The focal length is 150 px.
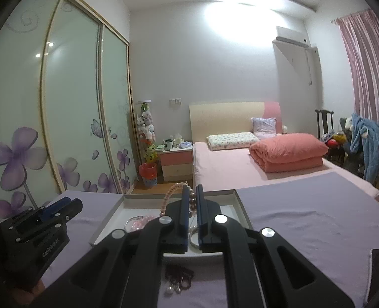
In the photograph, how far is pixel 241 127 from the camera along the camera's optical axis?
7.121 feet

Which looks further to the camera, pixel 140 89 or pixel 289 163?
pixel 140 89

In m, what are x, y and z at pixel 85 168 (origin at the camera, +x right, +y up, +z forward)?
(-0.909, -0.125, 1.114)

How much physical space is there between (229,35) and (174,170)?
231.8cm

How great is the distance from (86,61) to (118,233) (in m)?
1.646

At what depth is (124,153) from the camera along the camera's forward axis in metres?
1.881

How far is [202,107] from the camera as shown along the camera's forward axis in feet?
7.027

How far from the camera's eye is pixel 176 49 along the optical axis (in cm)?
194.9

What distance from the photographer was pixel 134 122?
2.198m

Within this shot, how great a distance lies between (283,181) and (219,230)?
3.780 ft

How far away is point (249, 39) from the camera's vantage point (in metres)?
1.836

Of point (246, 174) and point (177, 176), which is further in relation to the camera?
point (177, 176)

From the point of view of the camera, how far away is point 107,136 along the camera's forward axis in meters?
1.460

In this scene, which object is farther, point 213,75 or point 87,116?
point 213,75

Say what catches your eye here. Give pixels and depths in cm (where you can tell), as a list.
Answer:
- necklace (171,192)
- tray (111,219): 32.8 cm

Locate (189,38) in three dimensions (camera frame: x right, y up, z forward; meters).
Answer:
(-0.004, 1.807, 1.887)

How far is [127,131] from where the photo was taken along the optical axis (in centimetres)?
201.7

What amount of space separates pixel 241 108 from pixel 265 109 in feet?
1.331
